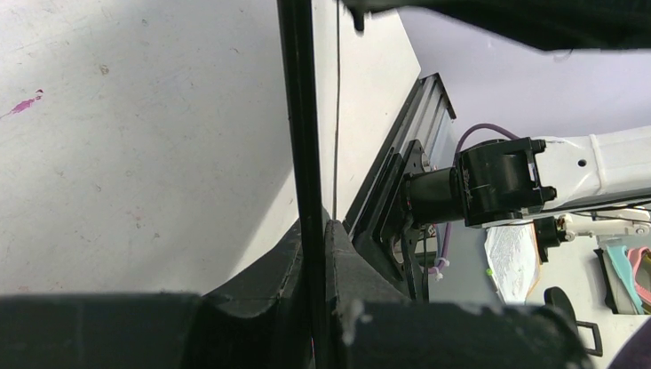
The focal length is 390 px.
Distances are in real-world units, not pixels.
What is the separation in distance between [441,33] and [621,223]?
1.09m

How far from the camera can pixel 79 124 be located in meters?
0.18

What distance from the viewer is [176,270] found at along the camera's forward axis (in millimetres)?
208

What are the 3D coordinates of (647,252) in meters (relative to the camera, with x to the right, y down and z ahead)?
(2.036, 0.433, 2.361)

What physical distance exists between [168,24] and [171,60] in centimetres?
2.4

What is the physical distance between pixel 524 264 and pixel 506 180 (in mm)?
658

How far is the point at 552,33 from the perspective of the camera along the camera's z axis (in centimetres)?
11.4

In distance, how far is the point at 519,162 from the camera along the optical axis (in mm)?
359

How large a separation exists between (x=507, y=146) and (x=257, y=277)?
0.34 m

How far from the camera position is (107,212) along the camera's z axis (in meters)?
0.18

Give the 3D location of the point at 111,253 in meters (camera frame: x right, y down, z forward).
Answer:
(-0.101, 0.033, 0.183)

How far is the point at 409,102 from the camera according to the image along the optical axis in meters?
0.55

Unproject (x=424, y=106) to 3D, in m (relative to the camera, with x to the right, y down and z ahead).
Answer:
(0.155, -0.122, 0.598)

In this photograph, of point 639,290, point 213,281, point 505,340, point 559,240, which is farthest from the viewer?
point 639,290

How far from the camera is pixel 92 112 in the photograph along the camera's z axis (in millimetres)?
188

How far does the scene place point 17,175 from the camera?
0.16m

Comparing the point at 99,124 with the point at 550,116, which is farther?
the point at 550,116

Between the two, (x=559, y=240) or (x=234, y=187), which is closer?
(x=234, y=187)

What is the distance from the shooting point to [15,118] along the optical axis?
0.531ft

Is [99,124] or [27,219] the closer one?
[27,219]

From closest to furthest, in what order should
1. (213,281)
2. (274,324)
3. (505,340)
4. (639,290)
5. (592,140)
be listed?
(505,340)
(274,324)
(213,281)
(592,140)
(639,290)

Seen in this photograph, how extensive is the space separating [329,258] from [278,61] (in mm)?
248

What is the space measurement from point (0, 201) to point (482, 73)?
65.4cm
